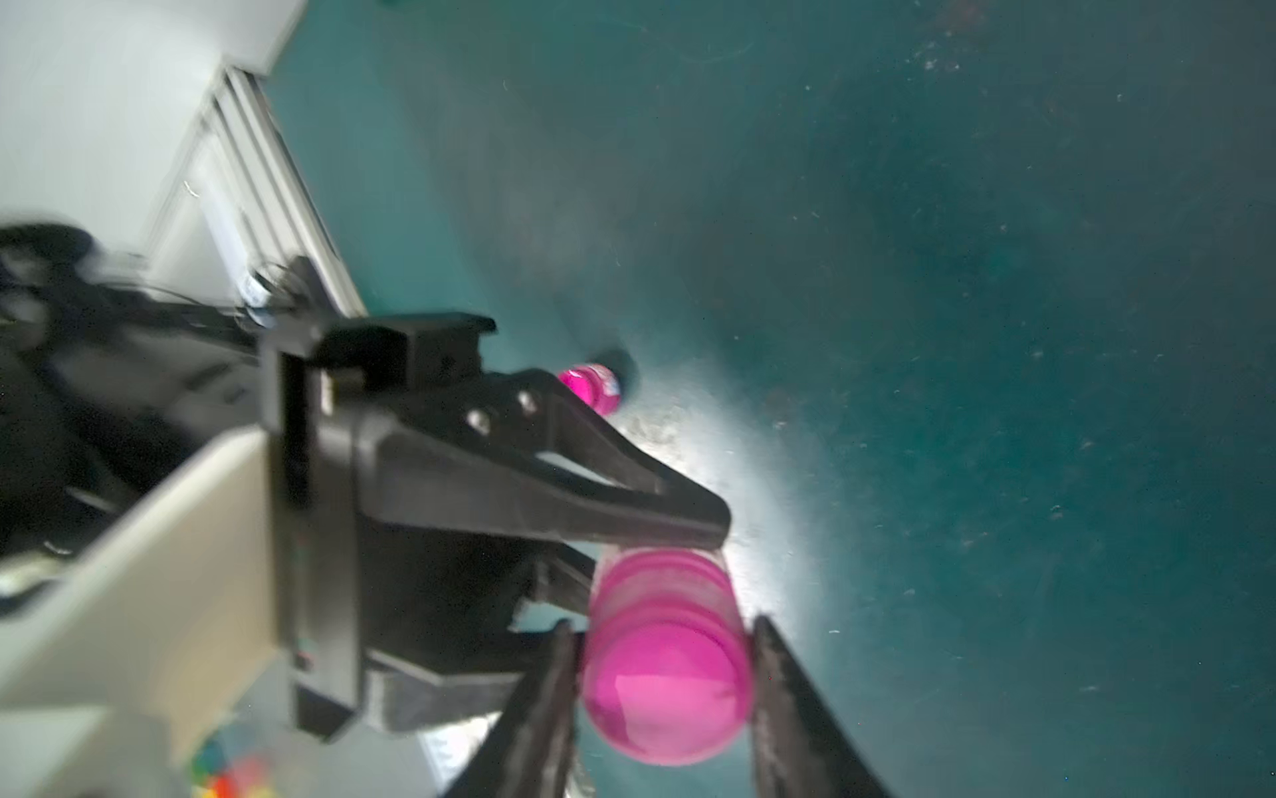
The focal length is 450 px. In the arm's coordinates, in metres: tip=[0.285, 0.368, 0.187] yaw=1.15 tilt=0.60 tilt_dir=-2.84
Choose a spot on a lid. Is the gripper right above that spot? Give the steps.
Lid: pixel (666, 664)
Going straight down, the gripper lands at: (653, 645)
Offset right in the image ≈ 0.005 m
Offset up in the image ≈ 0.002 m
Image right, in the arm's axes = (cos(yaw), sin(yaw)) = (cos(1.15), sin(1.15)) = (0.408, 0.913)
Image up, in the arm's axes = (-sin(yaw), cos(yaw)) = (-0.913, 0.408)
Move = offset right × image right + offset up × image up = 0.005 × (0.408, 0.913) + 0.002 × (-0.913, 0.408) = (0.000, 0.005) m
New position = tip + move = (0.285, 0.368) + (0.000, 0.005) = (0.285, 0.373) m
Distance to move = √(0.000² + 0.005²) = 0.005 m
Lined up (within 0.02 m)? 0.005 < 0.02, so yes
